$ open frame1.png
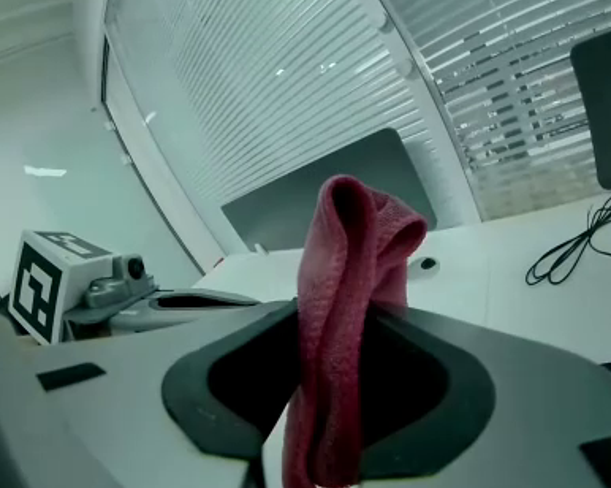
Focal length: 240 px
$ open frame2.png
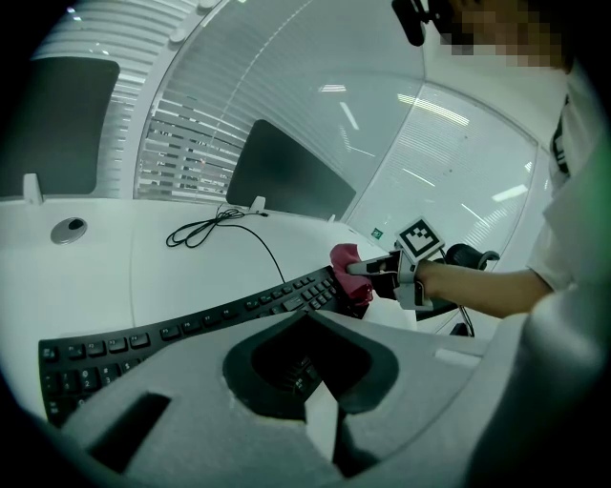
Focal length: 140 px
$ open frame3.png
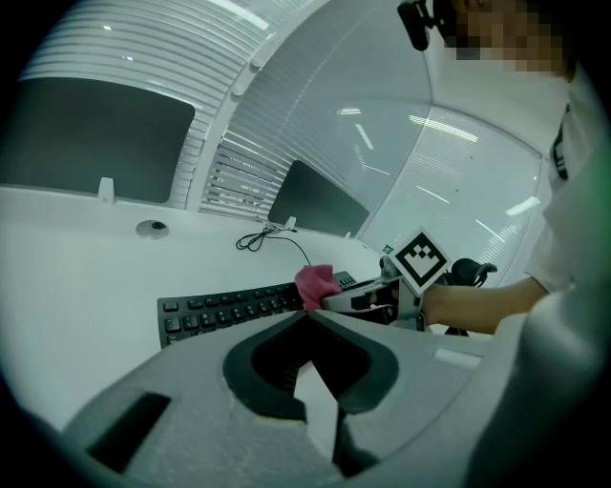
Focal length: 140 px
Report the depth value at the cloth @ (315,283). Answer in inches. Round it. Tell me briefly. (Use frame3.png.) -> Estimated at 9 inches.
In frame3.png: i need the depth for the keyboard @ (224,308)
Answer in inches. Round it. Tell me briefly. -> About 6 inches.
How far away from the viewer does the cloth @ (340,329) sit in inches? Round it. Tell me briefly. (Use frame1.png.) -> Roughly 4 inches.
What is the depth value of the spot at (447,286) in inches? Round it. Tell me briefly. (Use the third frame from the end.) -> About 14 inches from the camera.
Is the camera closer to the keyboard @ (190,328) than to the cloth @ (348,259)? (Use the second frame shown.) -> Yep.
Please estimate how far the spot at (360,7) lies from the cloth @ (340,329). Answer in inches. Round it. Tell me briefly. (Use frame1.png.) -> Looks like 20 inches.
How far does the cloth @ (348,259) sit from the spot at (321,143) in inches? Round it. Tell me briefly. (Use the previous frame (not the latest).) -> Close to 18 inches.
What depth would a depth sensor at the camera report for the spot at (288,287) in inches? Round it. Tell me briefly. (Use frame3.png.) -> I'd say 10 inches.
